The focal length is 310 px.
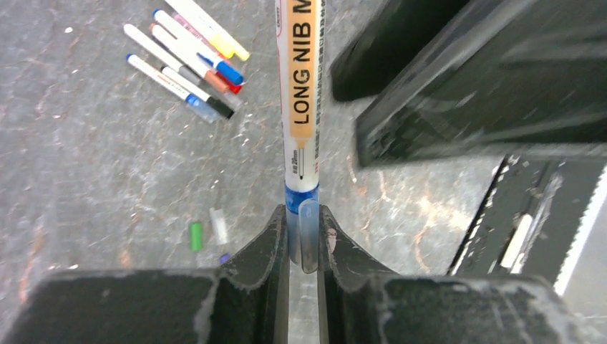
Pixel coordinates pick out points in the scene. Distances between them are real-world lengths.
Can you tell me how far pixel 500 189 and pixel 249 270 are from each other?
1.305 ft

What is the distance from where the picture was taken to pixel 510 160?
0.388 m

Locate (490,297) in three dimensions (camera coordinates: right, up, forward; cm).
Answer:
(1.9, -1.3, 3.2)

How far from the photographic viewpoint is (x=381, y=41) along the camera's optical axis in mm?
90

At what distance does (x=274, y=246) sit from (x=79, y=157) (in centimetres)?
37.7

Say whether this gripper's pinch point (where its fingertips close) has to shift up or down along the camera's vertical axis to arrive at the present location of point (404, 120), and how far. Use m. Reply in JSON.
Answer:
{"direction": "up", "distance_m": 0.030}

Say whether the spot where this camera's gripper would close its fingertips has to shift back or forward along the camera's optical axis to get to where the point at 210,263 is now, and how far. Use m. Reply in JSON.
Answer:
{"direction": "forward", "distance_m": 0.205}

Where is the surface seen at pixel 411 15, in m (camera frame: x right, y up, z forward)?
(0.029, 0.043, 0.085)

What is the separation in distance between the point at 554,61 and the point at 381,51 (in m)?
0.043

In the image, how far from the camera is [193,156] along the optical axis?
0.369m

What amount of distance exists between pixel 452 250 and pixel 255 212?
9.44 inches

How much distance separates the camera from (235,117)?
1.239 ft

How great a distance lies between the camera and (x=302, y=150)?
90 mm

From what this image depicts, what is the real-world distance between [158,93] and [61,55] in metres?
0.129

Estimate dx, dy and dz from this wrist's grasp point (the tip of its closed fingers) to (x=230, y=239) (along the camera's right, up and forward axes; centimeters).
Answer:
(-8.9, -5.9, 21.0)

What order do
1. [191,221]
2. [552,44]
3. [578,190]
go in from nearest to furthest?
[552,44]
[191,221]
[578,190]

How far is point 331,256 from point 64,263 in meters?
0.393

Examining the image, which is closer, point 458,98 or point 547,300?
point 547,300

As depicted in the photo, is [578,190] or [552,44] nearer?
[552,44]

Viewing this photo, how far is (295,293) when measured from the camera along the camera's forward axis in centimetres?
35.5

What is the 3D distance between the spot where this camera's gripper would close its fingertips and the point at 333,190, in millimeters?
225

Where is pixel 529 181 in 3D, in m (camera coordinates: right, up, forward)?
(0.277, -0.011, 0.385)

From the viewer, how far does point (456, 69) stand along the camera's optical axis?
63mm

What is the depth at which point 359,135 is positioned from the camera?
2.95 inches

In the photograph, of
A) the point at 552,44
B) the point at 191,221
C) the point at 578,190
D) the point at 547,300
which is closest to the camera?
the point at 547,300

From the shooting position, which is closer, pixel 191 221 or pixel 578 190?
pixel 191 221

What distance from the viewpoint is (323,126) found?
1.247 ft
